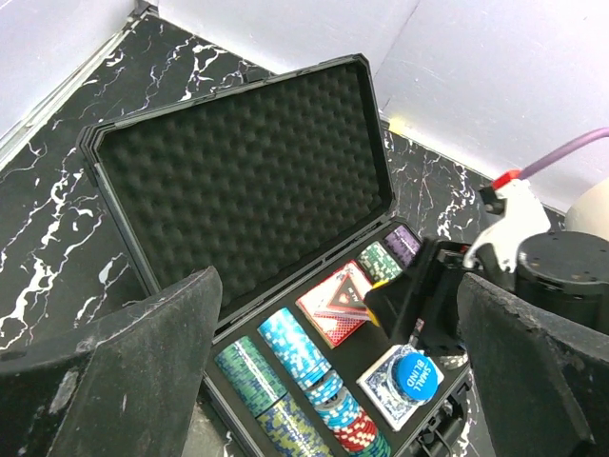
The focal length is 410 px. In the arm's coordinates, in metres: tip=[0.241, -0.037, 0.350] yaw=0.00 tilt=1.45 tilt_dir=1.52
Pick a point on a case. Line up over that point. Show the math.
Case: pixel (239, 175)
Spot straight below the gripper: (214, 405)
Error right in the image ≈ -0.020 m (measured in the arm's xy plane; from this camera angle, the point appears right of the landing spot)
Error up in the image ≈ 0.209 m
Image right, in the arm's axes = (cos(yaw), sin(yaw)) = (cos(0.00), sin(0.00)) = (1.000, 0.000)
Image up, in the arm's axes = (-sin(yaw), cos(yaw)) = (0.000, 1.000)
Move = error right * image right + error up * image up = -0.020 * (1.000, 0.000) + 0.209 * (0.000, 1.000) = (-0.020, 0.209) m
Goal = tip + move = (0.241, -0.037) + (-0.020, 0.209) = (0.221, 0.172) m
Distance to move = sqrt((-0.020)^2 + 0.209^2) = 0.210 m
Lined up before moving (within 0.02 m)? 0.210 >= 0.02, so no
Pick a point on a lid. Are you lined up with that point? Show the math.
Lid: pixel (416, 370)
Spot straight below the gripper: (214, 405)
Error right in the image ≈ 0.201 m
Error up in the image ≈ 0.044 m
Image right, in the arm's axes = (cos(yaw), sin(yaw)) = (cos(0.00), sin(0.00)) = (1.000, 0.000)
Image up, in the arm's axes = (-sin(yaw), cos(yaw)) = (0.000, 1.000)
Move = error right * image right + error up * image up = 0.201 * (1.000, 0.000) + 0.044 * (0.000, 1.000) = (0.201, 0.044) m
Goal = tip + move = (0.241, -0.037) + (0.201, 0.044) = (0.442, 0.007) m
Distance to move = sqrt(0.201^2 + 0.044^2) = 0.206 m
Lined up (within 0.02 m)? 0.206 >= 0.02, so no
